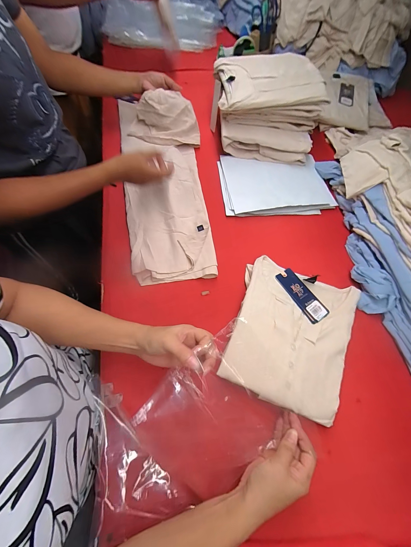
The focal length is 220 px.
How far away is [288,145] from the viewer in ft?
2.031

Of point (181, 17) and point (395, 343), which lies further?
point (181, 17)

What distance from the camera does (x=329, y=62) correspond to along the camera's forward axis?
32.03 inches

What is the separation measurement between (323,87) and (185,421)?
0.809 m

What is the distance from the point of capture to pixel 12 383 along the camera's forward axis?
0.201m

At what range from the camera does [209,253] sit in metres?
0.512

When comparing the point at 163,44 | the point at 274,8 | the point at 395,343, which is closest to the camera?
the point at 395,343

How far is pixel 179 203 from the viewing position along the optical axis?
55.2cm

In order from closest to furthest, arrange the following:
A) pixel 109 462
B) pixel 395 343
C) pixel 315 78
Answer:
pixel 109 462 < pixel 395 343 < pixel 315 78

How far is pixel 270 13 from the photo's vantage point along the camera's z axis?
30.27 inches

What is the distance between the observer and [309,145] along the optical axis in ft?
2.011

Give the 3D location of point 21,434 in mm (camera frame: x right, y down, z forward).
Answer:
(-161, 141, 194)

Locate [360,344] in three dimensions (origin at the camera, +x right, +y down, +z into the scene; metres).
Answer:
(0.311, 0.143, 0.445)

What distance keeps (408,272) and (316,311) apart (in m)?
0.194

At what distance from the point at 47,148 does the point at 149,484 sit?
61.7cm

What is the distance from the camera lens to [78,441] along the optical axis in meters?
0.261

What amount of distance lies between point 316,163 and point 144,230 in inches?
21.49

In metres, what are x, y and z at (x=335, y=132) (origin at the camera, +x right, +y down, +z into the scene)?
(0.419, -0.456, 0.715)

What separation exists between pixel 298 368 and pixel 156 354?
24.0 centimetres

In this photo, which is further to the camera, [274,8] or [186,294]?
[274,8]

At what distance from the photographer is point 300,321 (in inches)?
16.86

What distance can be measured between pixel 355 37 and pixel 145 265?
1.014 metres

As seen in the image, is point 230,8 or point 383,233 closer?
point 383,233
